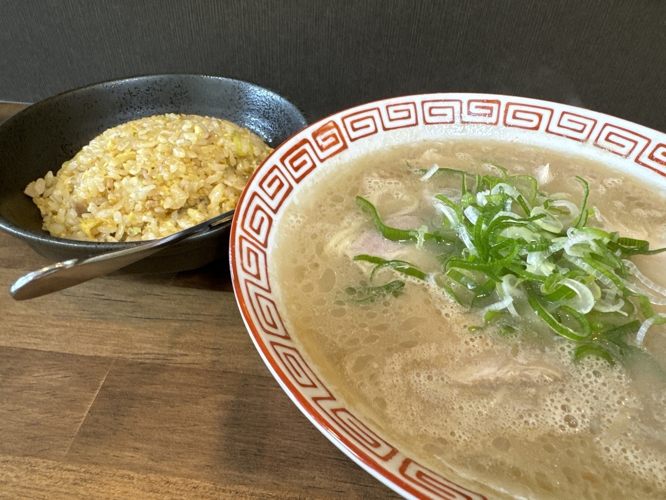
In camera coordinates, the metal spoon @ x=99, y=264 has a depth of 0.289 m.
